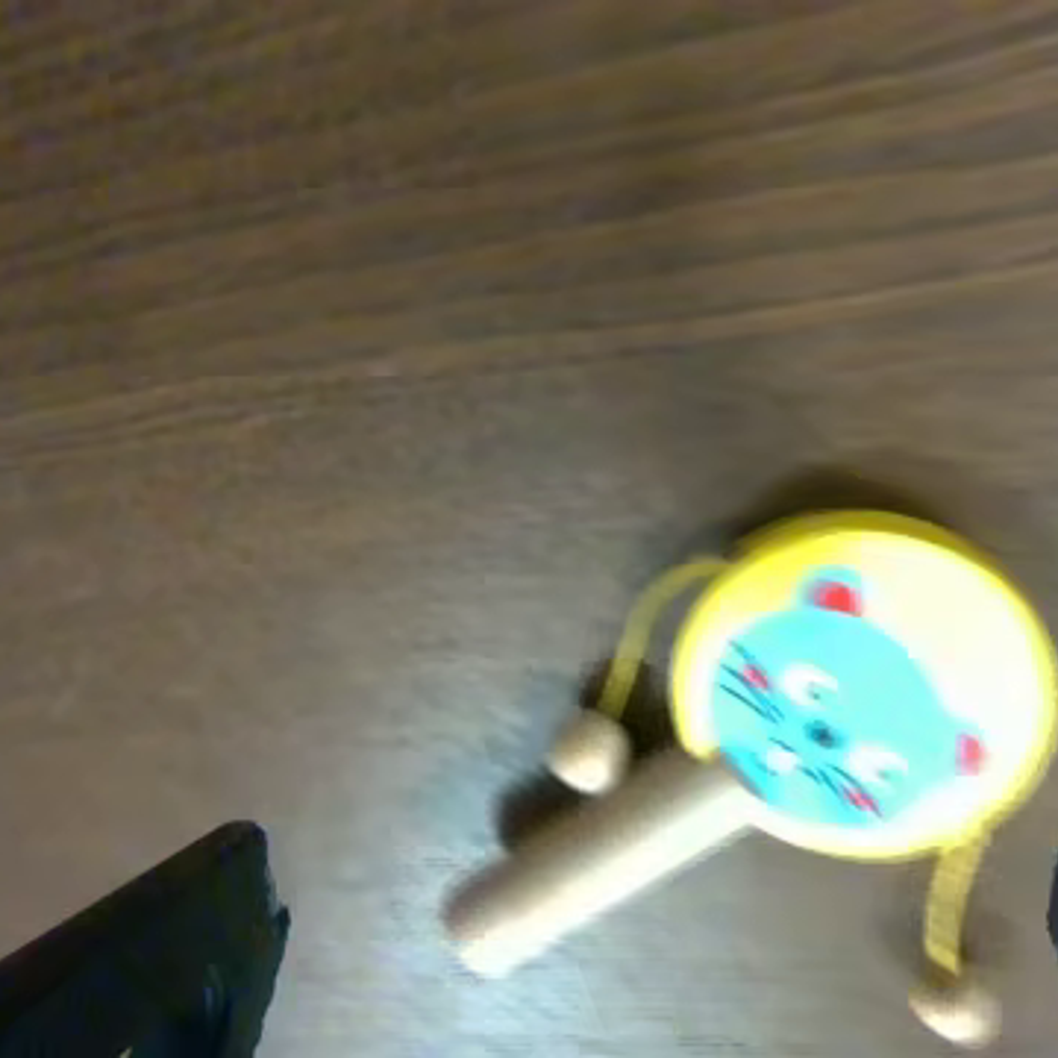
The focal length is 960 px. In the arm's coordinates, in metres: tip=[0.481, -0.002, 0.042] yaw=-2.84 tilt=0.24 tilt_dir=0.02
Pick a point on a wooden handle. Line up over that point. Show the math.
Wooden handle: at (645, 833)
Going straight down, the gripper lands at: (735, 671)
Error right in the picture: about -0.012 m
Error up in the picture: about -0.027 m
Picture right, in the arm's axes = (cos(yaw), sin(yaw)) = (cos(-2.84), sin(-2.84)) = (-0.955, -0.297)
Picture up, in the arm's axes = (-sin(yaw), cos(yaw)) = (0.297, -0.955)
Move = error right * picture right + error up * picture up = -0.012 * (-0.955, -0.297) + (-0.027) * (0.297, -0.955) = (0.003, 0.029) m
Goal = tip + move = (0.481, -0.002) + (0.003, 0.029) = (0.484, 0.027) m
Distance to move = sqrt(0.003^2 + 0.029^2) = 0.029 m
Lined up already (within 0.02 m)? 0.029 >= 0.02, so no
